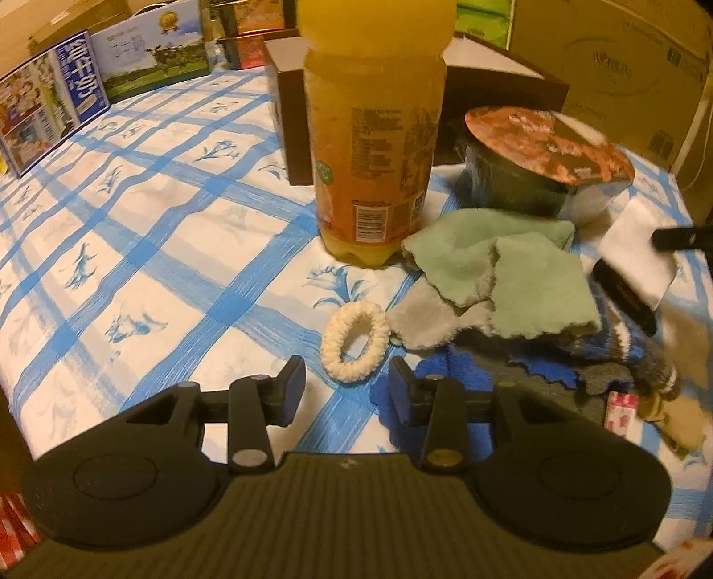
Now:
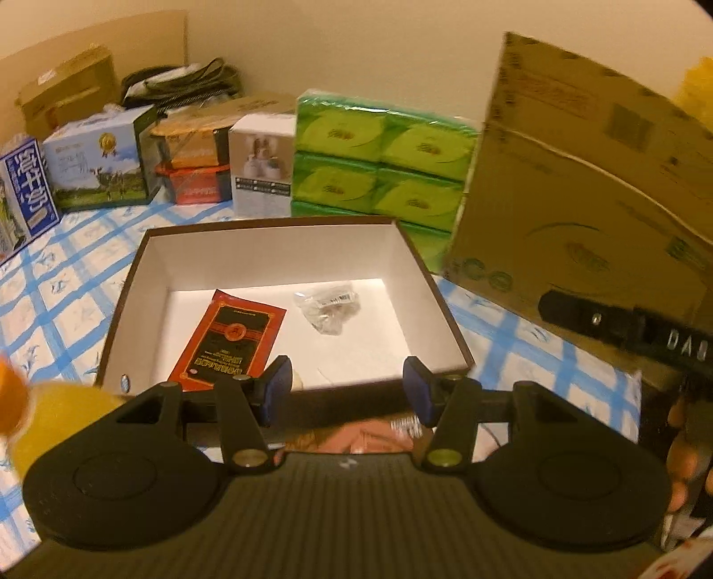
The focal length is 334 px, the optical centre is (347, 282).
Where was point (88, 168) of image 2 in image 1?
[145, 48]
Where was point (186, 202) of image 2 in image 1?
[250, 66]
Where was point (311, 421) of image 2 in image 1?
[480, 99]
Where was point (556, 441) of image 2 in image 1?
on the gripper
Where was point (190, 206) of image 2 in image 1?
[255, 68]
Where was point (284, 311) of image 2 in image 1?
hidden
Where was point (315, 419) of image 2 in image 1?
[483, 98]
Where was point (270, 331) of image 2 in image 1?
hidden
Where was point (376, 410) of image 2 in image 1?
[519, 103]
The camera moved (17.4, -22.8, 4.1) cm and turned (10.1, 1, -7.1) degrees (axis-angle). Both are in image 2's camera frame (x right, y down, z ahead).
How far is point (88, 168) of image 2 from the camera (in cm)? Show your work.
Same point in image 1: (145, 48)
Lens distortion: too large to triangulate
Estimated depth ≈ 54.5 cm
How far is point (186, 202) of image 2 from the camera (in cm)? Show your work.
Same point in image 1: (250, 66)
Lens distortion: too large to triangulate
Estimated depth ≈ 64.6 cm
